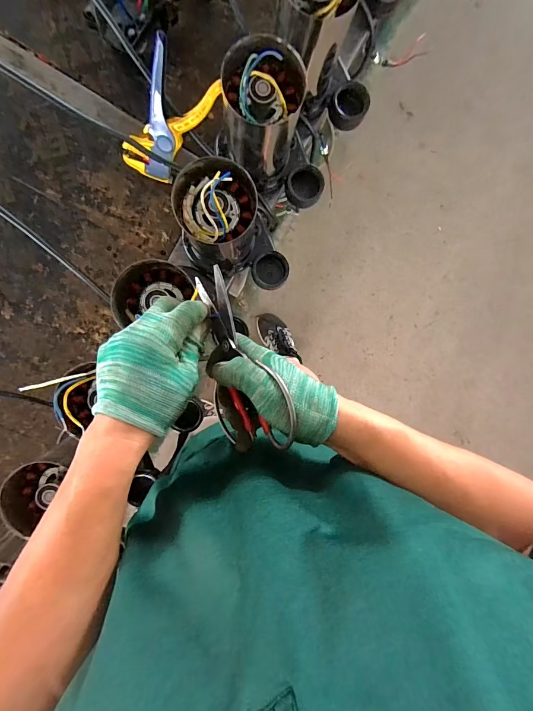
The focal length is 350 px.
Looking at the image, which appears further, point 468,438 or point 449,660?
point 468,438

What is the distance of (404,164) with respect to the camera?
1.335 m

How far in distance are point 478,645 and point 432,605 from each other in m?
0.022

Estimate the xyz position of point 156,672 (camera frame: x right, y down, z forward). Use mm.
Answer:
(-60, 175, 193)

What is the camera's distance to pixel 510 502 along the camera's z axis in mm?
301

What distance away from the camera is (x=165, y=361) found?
0.993 feet

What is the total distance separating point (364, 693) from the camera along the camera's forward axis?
0.152 m

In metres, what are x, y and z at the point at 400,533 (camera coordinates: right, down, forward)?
(0.085, 0.113, 0.223)

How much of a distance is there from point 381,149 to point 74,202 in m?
1.202

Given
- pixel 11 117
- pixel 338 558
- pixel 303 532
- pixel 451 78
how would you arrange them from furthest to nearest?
pixel 451 78
pixel 11 117
pixel 303 532
pixel 338 558

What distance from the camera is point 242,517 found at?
0.875ft

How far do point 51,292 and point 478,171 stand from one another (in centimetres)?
152.6

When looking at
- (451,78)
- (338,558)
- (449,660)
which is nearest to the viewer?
(449,660)

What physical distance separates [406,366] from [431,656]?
52.67 inches

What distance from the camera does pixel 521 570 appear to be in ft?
0.688

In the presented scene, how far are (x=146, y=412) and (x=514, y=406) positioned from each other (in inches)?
64.68

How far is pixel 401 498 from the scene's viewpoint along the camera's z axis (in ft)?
0.908

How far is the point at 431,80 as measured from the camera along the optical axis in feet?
4.261

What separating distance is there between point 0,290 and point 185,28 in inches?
18.56

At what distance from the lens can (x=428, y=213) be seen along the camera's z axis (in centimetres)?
134.0

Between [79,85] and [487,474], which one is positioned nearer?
[487,474]

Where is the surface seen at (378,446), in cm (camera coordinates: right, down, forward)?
(10.0, 8.1, 31.4)
